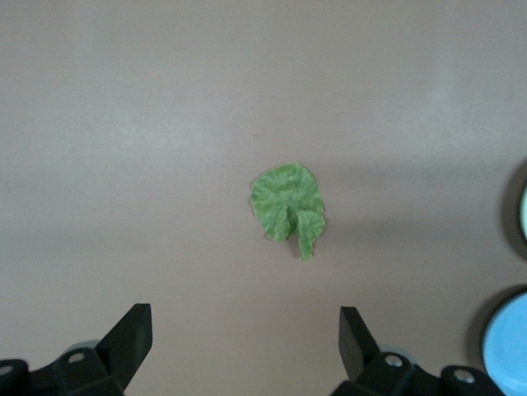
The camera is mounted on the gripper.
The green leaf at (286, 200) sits 31.5 cm from the gripper's fingertips.
